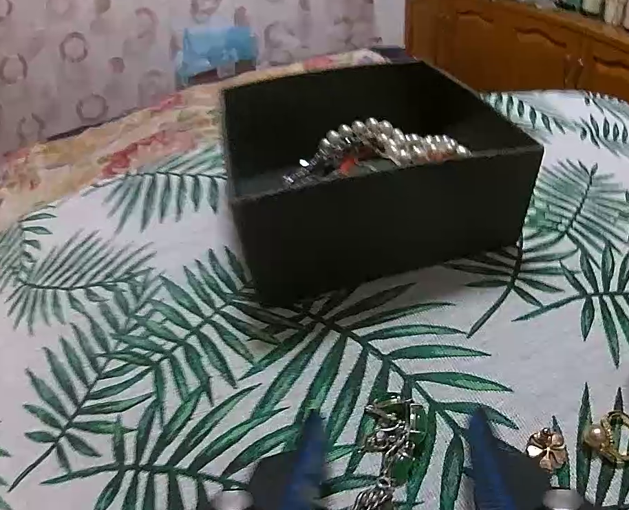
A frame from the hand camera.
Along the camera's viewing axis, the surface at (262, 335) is 170 millimeters out.
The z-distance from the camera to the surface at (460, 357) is 151 millimeters.
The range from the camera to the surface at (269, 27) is 1847 millimeters.
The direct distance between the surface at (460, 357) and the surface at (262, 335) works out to 80 millimeters.
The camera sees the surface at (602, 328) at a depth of 151 millimeters.
